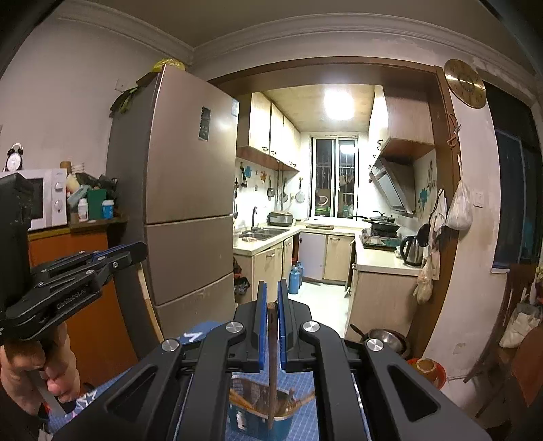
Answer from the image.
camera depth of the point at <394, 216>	92.5 inches
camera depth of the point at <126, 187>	30.5 inches
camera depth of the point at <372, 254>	61.1 inches
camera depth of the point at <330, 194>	128.3 inches
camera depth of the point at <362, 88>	59.3 inches
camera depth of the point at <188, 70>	52.5 inches
